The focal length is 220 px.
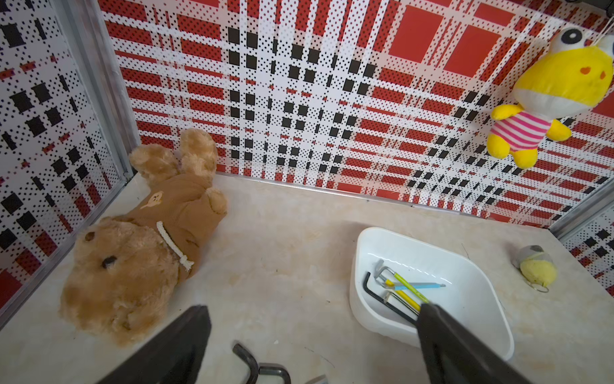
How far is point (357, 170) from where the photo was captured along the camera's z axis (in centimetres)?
60.1

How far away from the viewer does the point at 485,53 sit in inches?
16.01

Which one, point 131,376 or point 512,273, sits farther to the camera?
point 512,273

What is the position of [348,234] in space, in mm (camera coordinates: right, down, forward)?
(91, 88, 497)

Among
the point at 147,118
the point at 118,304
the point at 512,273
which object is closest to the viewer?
the point at 118,304

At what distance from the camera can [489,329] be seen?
1.217 ft

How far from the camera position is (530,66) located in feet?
1.369

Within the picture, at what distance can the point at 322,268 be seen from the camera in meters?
0.424

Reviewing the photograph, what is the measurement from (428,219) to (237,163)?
519 millimetres

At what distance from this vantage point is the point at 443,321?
80 millimetres

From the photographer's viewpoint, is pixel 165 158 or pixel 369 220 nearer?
pixel 165 158

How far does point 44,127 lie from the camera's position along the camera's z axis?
0.343 meters

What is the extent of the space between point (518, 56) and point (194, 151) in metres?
0.616

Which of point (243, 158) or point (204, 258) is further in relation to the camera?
point (243, 158)

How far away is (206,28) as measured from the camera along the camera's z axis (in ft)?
1.251

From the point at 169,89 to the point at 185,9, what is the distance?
14.4 centimetres

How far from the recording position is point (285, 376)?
0.296 meters

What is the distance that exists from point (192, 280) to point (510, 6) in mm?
661

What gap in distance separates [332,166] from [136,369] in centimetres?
54.9

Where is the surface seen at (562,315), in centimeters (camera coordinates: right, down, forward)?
(54.2, 24.4, 46.7)

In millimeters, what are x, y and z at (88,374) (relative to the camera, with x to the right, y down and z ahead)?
(-249, 195, 265)

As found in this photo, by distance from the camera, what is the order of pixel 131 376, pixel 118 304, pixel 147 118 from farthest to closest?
pixel 147 118 → pixel 118 304 → pixel 131 376

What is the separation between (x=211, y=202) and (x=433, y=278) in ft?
1.465
